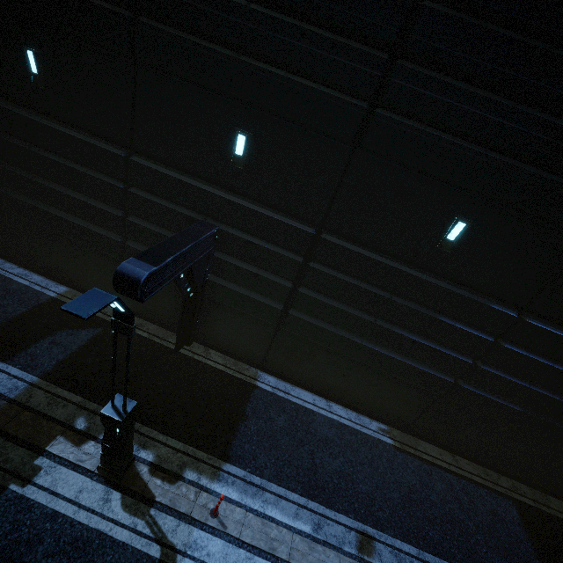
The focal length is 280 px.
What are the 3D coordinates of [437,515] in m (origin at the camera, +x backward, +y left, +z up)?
(-8.46, -4.69, -7.02)

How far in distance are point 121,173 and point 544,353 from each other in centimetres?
1332

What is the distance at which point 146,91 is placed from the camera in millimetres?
7441

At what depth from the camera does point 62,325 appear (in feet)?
31.7

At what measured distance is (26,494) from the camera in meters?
6.01

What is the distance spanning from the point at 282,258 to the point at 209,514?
6.72 m

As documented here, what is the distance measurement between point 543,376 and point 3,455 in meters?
14.2

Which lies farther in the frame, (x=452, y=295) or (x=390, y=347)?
(x=390, y=347)

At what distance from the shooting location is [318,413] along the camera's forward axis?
1010 cm

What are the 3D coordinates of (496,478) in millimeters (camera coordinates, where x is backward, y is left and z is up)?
(-10258, -7838, -7164)

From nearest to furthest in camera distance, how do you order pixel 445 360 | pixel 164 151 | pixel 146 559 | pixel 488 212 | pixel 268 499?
pixel 146 559 < pixel 488 212 < pixel 268 499 < pixel 164 151 < pixel 445 360

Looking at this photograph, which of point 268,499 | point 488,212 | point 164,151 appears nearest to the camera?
point 488,212

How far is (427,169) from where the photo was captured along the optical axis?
6645 mm

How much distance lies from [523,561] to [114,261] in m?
15.9

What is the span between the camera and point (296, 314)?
9297 mm

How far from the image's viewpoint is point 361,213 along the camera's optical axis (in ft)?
24.9

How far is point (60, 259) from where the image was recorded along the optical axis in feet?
35.4

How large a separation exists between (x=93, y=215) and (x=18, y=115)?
329 cm

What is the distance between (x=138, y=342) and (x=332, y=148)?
9000mm

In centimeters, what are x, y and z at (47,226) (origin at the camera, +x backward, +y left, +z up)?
(-995, 826, 194)

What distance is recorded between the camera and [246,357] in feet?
35.8

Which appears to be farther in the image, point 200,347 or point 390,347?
point 200,347

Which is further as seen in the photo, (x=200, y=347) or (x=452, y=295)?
(x=200, y=347)
